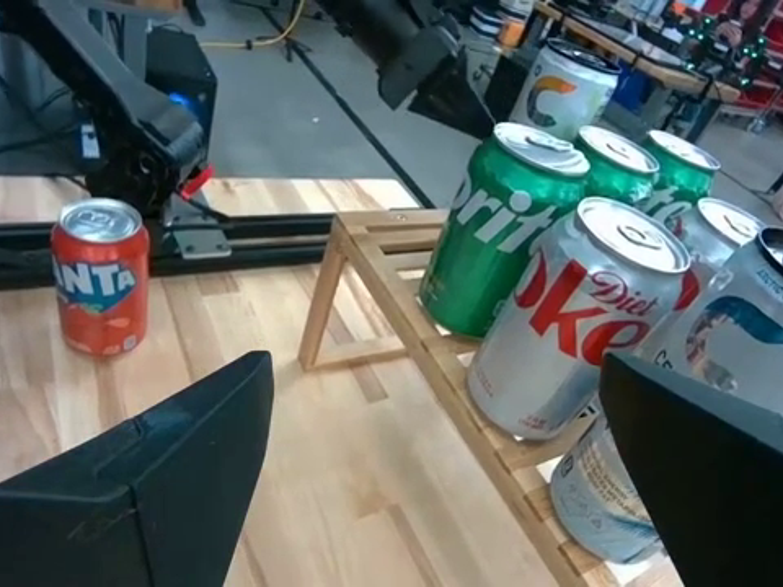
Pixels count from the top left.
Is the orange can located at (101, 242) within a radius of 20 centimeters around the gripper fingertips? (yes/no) no
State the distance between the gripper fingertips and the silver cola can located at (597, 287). 13.4 centimeters
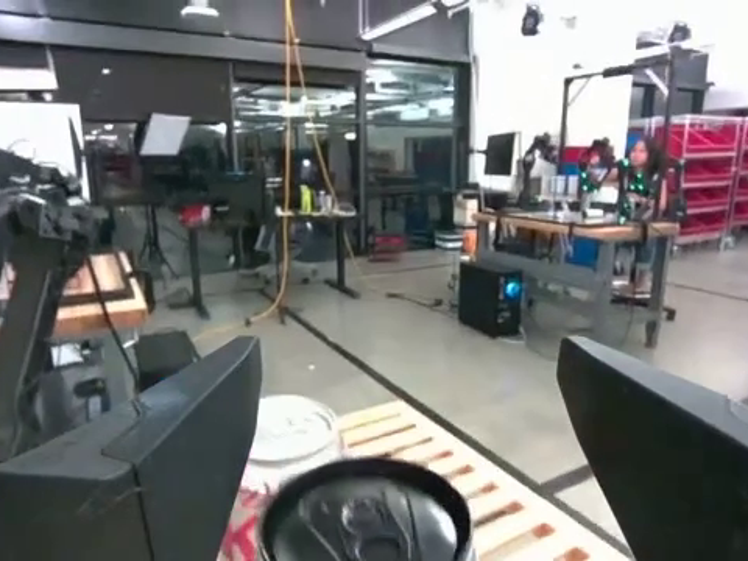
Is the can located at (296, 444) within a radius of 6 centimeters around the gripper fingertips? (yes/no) no
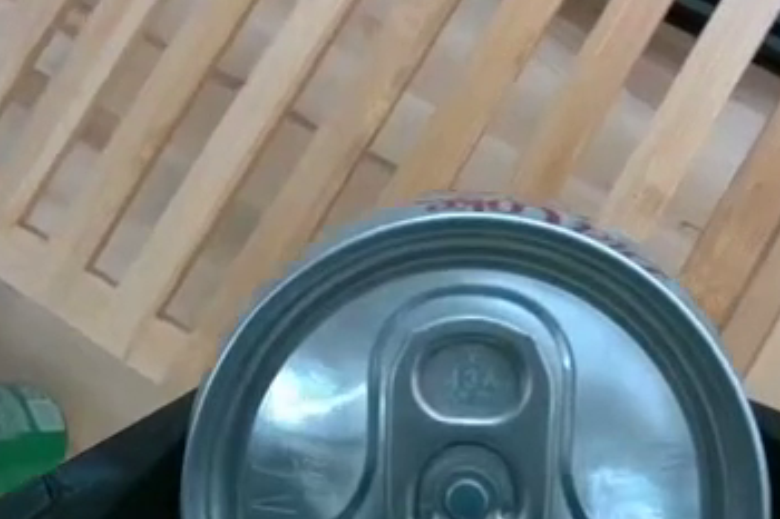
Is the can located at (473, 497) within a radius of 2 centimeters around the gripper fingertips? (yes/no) no
